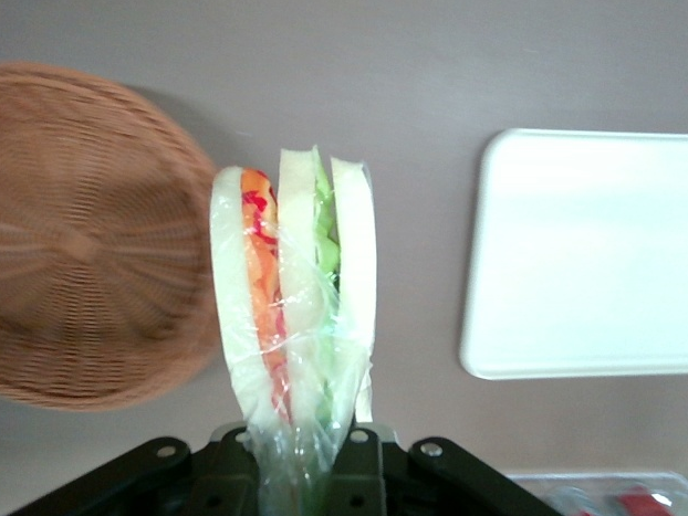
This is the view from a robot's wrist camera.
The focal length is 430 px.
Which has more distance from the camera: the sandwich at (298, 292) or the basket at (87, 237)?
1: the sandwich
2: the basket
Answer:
2: the basket
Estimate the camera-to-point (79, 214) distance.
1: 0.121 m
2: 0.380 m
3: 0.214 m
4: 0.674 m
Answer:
2: 0.380 m
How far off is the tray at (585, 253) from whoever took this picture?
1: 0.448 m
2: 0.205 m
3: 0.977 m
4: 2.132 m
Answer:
1: 0.448 m
